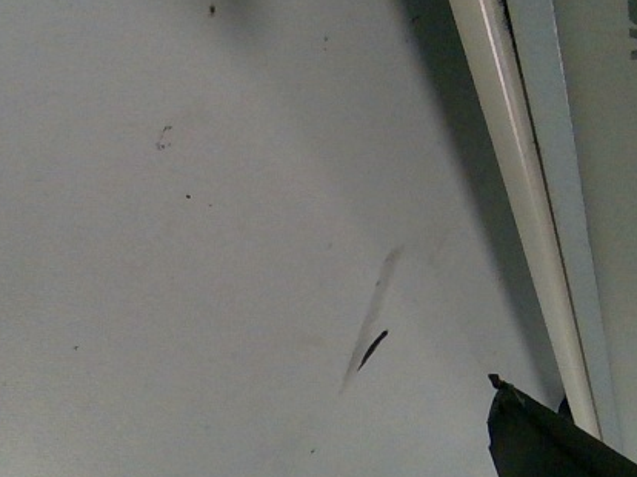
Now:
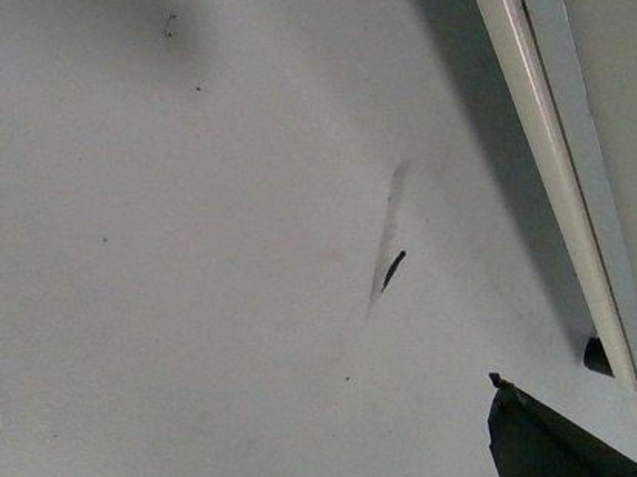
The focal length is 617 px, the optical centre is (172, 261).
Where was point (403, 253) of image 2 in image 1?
[385, 332]
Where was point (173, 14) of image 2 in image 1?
[168, 126]
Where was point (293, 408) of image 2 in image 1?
out of view
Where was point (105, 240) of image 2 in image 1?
[75, 348]
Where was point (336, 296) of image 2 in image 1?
[310, 377]
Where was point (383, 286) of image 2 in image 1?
[361, 365]
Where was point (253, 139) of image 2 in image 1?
[241, 239]
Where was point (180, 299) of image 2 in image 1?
[148, 395]
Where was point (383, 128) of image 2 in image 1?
[380, 217]
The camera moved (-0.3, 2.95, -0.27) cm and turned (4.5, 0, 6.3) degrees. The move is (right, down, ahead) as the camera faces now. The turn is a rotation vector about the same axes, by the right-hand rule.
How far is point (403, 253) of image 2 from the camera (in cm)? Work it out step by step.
In image 1: (385, 332)
Lens distortion: small
With the camera's turn undone = (385, 332) rotated by (-4.5, 0, -6.3) degrees = (397, 357)
Disparity in y = 357 - 253 = 104 px
Pixels from centre = 357 - 261 = 96 px
Depth = (focal length * move down - pixels from centre * move ahead) / disparity = (617 * 2.95 - 96 * (-0.27)) / 104 = (1820.15 - (-25.92)) / 104 = 1846.07 / 104 = 17.8 cm
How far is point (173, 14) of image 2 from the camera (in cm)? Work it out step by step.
In image 1: (168, 126)
Lens distortion: small
With the camera's turn undone = (168, 126) rotated by (-4.5, 0, -6.3) degrees = (156, 177)
Disparity in y = 177 - 14 = 163 px
Pixels from centre = 177 - 261 = -84 px
Depth = (focal length * move down - pixels from centre * move ahead) / disparity = (617 * 2.95 - (-84) * (-0.27)) / 163 = (1820.15 - 22.68) / 163 = 1797.47 / 163 = 11.0 cm
